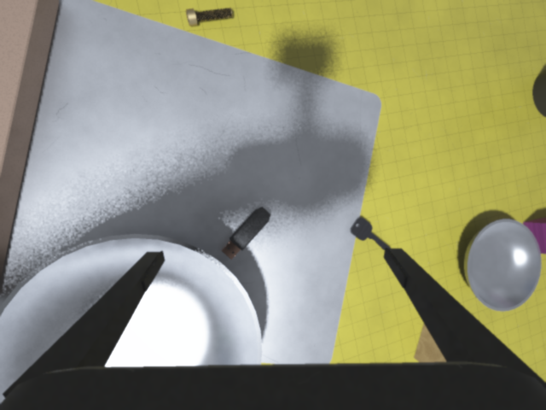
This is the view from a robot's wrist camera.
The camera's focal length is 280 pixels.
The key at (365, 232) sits 27 centimetres from the camera.
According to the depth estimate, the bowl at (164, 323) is 23 centimetres from the camera.
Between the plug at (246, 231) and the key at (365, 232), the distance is 12 centimetres.
